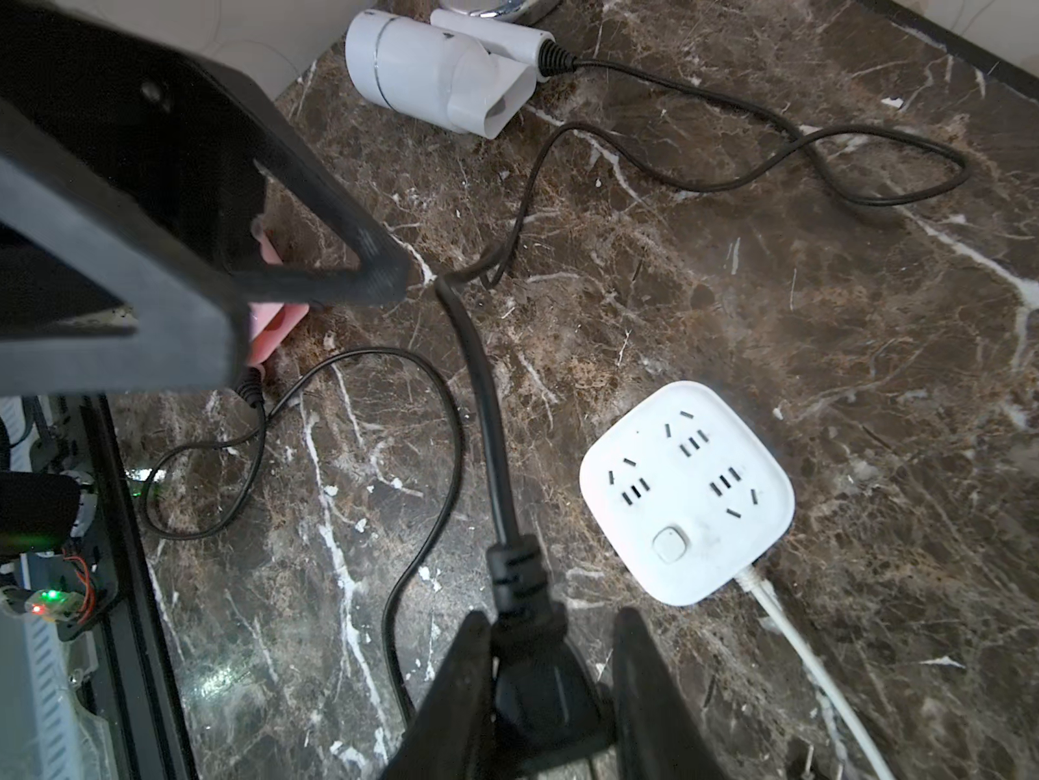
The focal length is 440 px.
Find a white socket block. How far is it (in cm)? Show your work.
Position in the image: (686, 489)
Opposite edges: (615, 548), (755, 435)
Size in the image = √((755 − 615)² + (548 − 435)²) = 180 px
True size ≈ 9.7 cm
Distance from the camera = focal length × true size / size in the image = 440 × 9.7 / 180 = 23.7 cm
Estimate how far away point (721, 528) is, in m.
0.23
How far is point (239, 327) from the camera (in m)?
0.07
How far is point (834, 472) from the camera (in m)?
0.25
